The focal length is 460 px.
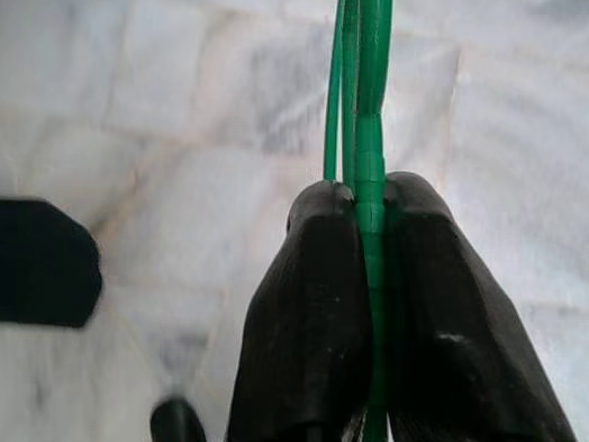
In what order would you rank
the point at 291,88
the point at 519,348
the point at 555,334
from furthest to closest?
1. the point at 291,88
2. the point at 555,334
3. the point at 519,348

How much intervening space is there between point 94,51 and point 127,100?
0.123 m

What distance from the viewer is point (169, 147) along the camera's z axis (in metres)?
0.730

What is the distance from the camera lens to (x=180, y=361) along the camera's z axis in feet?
2.096

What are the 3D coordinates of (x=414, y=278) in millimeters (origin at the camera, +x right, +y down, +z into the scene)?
(17, 8, 63)

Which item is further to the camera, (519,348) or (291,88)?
(291,88)

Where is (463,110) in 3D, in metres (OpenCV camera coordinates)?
(0.261, -0.170, 0.690)

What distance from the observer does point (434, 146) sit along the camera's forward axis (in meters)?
0.680

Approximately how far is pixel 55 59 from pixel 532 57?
2.663 ft

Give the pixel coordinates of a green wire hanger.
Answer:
(364,53)

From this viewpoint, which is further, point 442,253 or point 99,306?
point 99,306

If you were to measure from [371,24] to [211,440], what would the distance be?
640mm

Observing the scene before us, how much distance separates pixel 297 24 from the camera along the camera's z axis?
29.73 inches

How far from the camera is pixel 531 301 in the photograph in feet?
2.048

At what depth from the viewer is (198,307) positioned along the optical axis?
25.77 inches

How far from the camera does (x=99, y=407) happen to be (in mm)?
634

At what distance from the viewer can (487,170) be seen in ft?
2.190

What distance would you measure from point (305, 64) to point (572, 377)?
60.1cm
